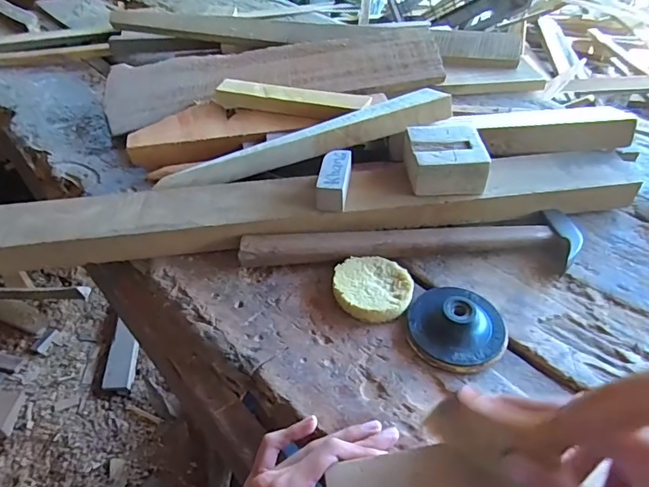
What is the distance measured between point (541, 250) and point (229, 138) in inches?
15.91

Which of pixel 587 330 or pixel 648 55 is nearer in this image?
pixel 587 330

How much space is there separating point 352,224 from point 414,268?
3.17 inches

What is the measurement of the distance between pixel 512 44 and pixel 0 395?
134.6 centimetres

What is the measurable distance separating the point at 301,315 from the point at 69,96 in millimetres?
621

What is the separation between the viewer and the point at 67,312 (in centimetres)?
128.4

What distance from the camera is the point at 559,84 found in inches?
54.49

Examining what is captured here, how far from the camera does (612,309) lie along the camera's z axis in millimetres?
456

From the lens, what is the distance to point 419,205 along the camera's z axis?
509 millimetres

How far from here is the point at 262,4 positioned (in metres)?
1.074

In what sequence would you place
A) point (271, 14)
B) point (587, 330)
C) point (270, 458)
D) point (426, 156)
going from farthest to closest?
point (271, 14), point (426, 156), point (587, 330), point (270, 458)

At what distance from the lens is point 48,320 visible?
126.7cm

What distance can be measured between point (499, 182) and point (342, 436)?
0.328 meters

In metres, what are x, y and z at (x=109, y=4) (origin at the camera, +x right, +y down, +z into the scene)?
(-0.517, -0.575, 1.110)

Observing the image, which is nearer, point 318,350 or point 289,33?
point 318,350

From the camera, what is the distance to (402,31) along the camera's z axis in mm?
777

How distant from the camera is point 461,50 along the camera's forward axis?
78.6cm

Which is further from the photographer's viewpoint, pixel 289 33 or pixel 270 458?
pixel 289 33

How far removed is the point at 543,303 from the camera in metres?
0.462

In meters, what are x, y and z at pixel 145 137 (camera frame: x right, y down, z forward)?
(-0.234, -0.139, 0.604)

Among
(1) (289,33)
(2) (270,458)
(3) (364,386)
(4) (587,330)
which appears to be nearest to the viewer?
(2) (270,458)

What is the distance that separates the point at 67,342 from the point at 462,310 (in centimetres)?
117.7

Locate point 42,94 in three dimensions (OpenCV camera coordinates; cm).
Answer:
(-48.3, -25.5, 79.1)
